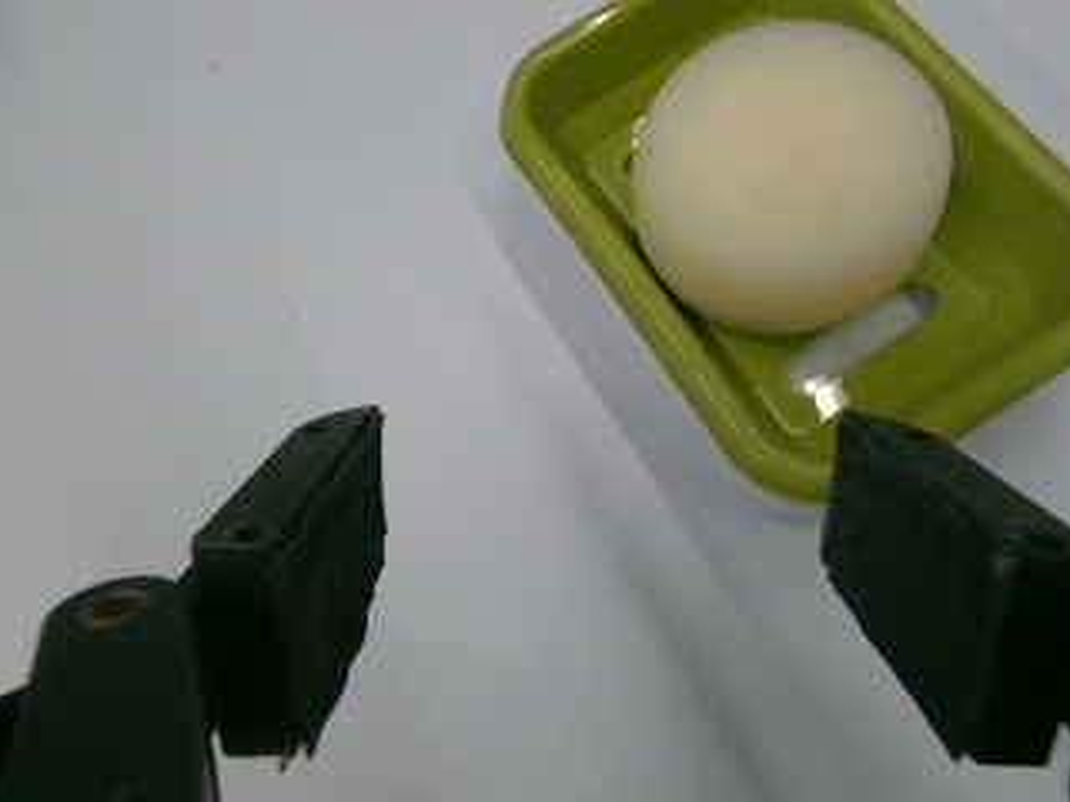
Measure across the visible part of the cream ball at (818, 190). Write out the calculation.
Actual size ≈ 6.6 cm
Edges: (651, 107), (926, 244)
Size in the image = √((926 − 651)² + (244 − 107)²) = 307 px
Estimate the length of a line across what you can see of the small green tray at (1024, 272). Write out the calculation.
Actual size ≈ 9.3 cm
Edges: (637, 326), (973, 84)
Size in the image = √((973 − 637)² + (326 − 84)²) = 414 px
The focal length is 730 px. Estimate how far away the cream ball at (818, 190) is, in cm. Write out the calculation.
Depth = focal length × actual size ÷ size in the image = 730 × 6.6 ÷ 307 = 15.7 cm
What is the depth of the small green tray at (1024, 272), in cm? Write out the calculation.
Depth = focal length × actual size ÷ size in the image = 730 × 9.3 ÷ 414 = 16.4 cm
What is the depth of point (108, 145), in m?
0.236
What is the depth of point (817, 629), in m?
0.163
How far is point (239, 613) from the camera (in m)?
0.065
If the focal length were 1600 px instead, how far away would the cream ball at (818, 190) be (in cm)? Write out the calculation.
Depth = focal length × actual size ÷ size in the image = 1600 × 6.6 ÷ 307 = 34.4 cm
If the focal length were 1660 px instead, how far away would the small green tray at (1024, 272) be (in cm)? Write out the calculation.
Depth = focal length × actual size ÷ size in the image = 1660 × 9.3 ÷ 414 = 37.3 cm
